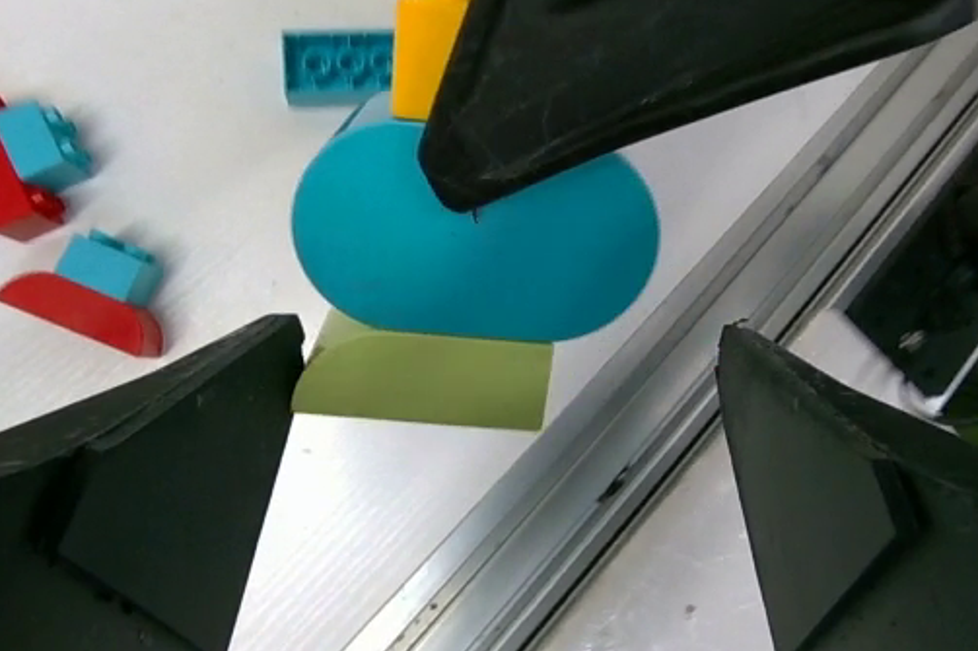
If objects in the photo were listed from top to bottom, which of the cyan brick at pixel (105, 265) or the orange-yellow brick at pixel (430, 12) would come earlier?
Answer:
the orange-yellow brick
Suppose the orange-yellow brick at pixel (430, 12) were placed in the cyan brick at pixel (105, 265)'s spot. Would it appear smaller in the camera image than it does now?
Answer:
yes
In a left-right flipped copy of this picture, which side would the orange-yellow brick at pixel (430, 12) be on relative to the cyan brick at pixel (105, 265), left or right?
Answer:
left
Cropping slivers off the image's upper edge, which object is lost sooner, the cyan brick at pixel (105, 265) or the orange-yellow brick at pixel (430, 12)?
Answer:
the orange-yellow brick
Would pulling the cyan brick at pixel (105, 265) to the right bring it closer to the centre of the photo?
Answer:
yes
